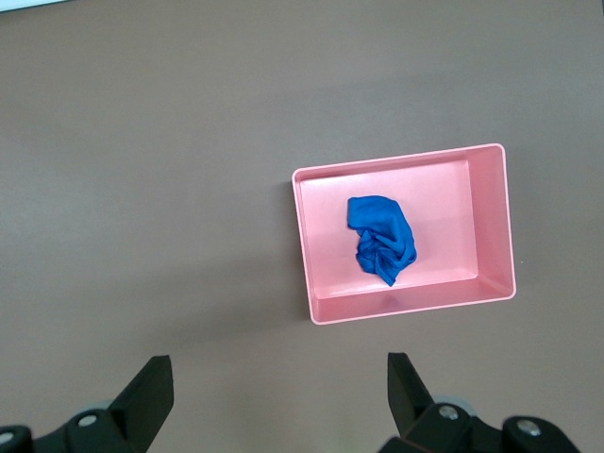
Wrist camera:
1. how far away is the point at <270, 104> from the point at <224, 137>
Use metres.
About 0.095 m.
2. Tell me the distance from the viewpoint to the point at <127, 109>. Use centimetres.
About 60.7 cm.
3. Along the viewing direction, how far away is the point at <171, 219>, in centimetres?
About 62.4 cm.
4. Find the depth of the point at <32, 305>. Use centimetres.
About 63.7 cm.
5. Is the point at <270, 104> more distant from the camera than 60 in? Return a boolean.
False
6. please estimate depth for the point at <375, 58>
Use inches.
About 23.6 in.
